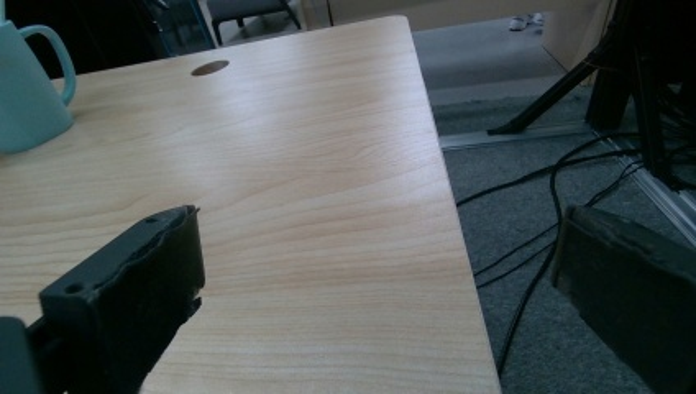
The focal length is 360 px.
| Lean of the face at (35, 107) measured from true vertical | 5° |
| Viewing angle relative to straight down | 51° |
